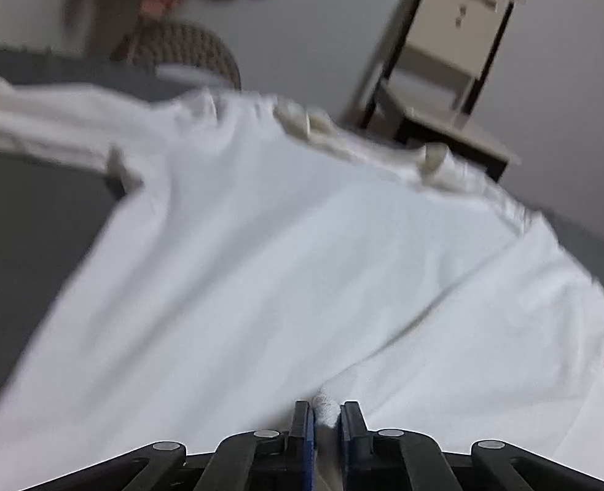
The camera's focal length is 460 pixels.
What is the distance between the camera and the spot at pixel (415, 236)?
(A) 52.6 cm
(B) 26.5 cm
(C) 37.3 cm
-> (C)
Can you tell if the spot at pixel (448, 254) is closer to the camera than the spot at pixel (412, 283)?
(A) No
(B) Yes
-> (A)
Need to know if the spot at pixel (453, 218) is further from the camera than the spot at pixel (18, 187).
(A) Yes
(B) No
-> (A)
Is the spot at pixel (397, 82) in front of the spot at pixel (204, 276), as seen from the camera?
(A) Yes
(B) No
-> (B)
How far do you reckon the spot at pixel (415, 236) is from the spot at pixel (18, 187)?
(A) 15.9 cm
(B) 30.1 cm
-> (B)
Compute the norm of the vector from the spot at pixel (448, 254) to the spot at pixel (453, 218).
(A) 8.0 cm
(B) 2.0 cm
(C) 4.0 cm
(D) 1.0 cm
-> (A)
